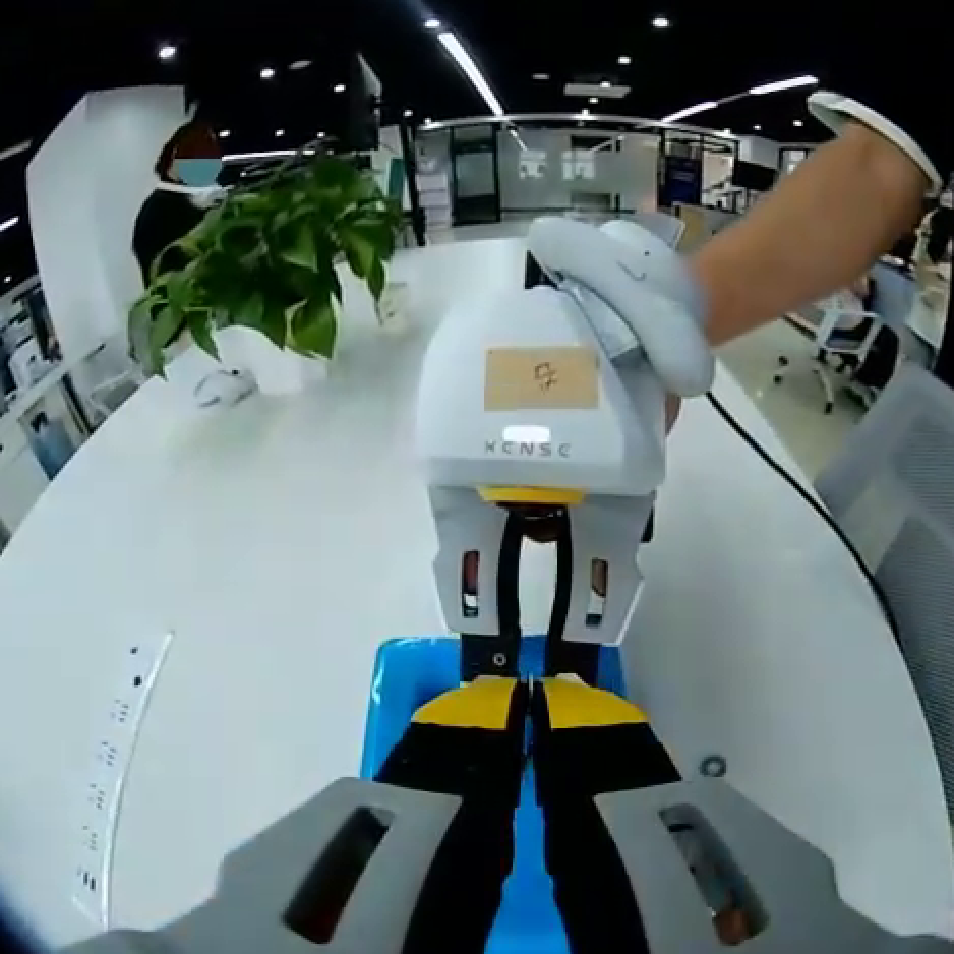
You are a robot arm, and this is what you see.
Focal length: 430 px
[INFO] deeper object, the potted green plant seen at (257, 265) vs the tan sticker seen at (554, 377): the potted green plant
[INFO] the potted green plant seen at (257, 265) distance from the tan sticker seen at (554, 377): 18 inches
